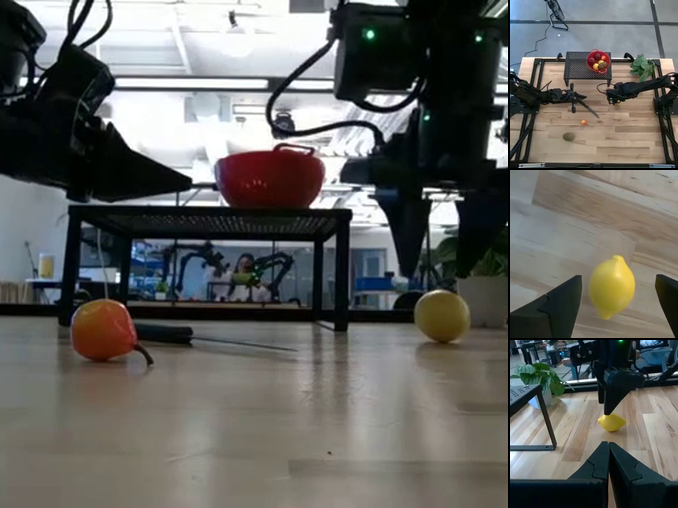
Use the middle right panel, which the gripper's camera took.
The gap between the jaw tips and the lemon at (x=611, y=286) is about 2.4 centimetres.
